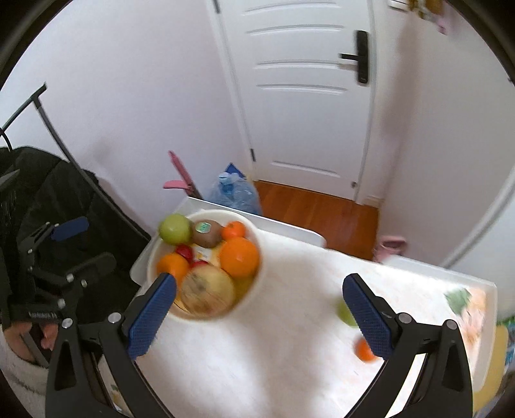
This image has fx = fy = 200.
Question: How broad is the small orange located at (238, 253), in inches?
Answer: approximately 2.2 in

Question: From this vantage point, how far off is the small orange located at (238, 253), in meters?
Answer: approximately 0.260 m

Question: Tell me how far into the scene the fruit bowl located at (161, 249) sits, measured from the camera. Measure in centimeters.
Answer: approximately 31.6 cm

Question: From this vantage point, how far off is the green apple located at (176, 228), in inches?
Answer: approximately 11.4 in

